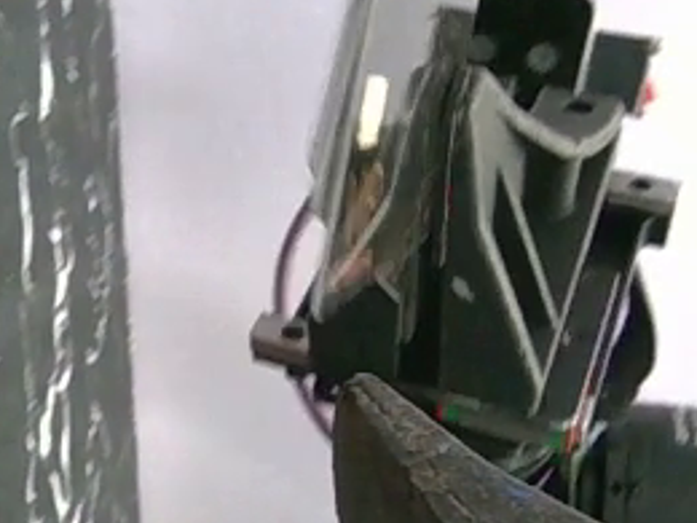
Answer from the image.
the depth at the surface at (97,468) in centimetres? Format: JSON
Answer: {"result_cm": 61.1}
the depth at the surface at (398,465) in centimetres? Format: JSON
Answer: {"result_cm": 11.2}
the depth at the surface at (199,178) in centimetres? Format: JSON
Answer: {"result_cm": 67.1}
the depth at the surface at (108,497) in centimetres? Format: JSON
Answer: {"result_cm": 62.5}
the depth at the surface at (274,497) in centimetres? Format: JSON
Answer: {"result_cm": 70.5}
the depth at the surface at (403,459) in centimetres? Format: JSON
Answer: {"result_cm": 11.1}
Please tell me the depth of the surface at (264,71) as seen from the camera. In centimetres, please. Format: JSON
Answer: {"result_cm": 65.8}
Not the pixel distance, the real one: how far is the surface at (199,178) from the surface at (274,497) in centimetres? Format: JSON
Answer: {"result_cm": 19.9}
